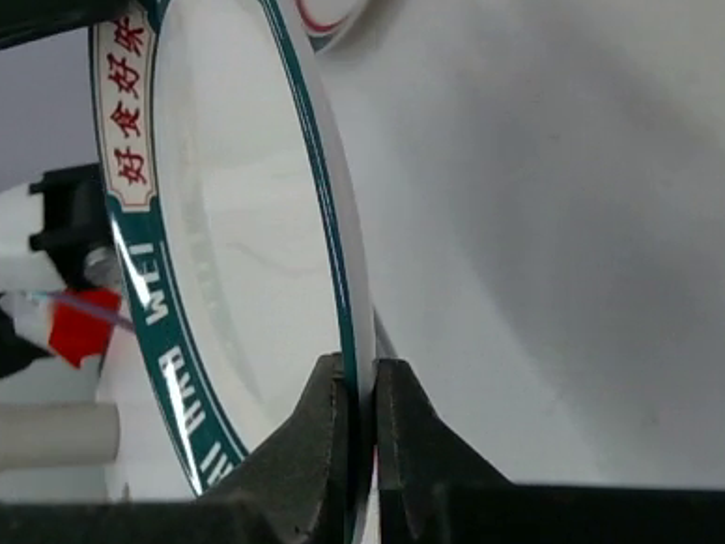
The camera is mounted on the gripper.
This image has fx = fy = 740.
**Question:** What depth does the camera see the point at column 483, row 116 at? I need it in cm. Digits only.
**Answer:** 37

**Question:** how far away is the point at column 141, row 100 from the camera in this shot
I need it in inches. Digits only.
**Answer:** 10

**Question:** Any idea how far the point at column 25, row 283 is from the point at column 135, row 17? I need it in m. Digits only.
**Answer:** 0.33

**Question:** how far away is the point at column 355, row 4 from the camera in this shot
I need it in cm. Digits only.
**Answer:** 47

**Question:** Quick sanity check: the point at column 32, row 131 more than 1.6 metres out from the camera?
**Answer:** no

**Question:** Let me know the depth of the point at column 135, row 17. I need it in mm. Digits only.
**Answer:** 226

